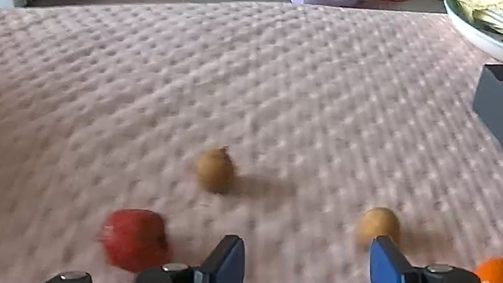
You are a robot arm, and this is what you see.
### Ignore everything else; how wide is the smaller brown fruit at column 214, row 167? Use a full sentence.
The physical width of the smaller brown fruit at column 214, row 167 comes out to 0.023 m.

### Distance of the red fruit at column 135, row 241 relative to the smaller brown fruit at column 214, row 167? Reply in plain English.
Straight-line distance, the smaller brown fruit at column 214, row 167 to the red fruit at column 135, row 241: 0.073 m.

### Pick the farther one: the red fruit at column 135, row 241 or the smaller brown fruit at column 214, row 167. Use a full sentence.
Looking at the red fruit at column 135, row 241 and the smaller brown fruit at column 214, row 167, the one further back is the smaller brown fruit.

